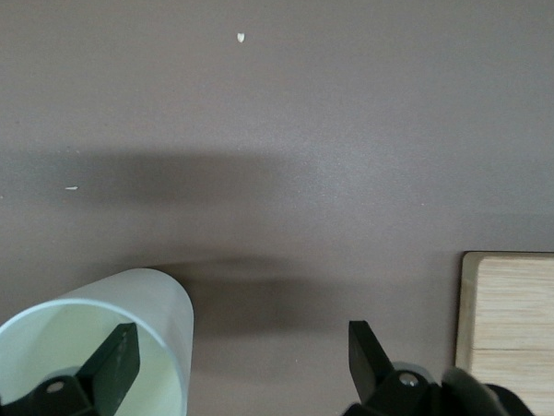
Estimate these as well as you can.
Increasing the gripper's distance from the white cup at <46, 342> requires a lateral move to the right.
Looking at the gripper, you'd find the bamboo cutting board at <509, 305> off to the right in this shot.
